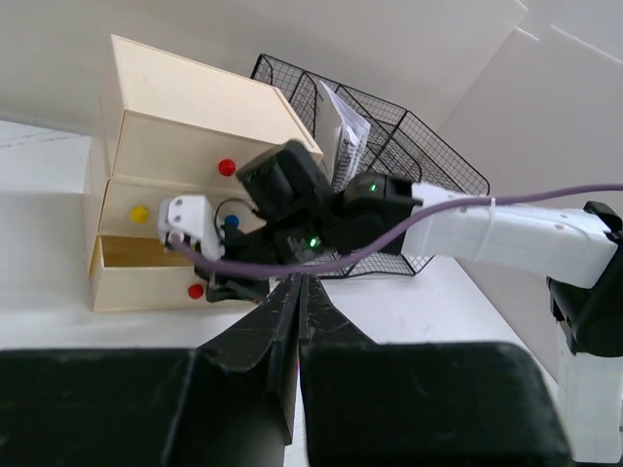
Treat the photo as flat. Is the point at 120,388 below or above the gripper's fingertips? In the photo, the point at 120,388 is below the gripper's fingertips.
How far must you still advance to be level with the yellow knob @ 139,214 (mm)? 205 mm.
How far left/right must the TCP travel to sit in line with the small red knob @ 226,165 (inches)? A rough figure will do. Roughly 4 in left.
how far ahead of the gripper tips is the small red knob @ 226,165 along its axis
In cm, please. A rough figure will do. 25 cm along the approach axis.
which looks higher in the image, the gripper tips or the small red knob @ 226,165 The small red knob @ 226,165 is higher in the image.
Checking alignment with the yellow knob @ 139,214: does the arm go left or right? Hmm, left.
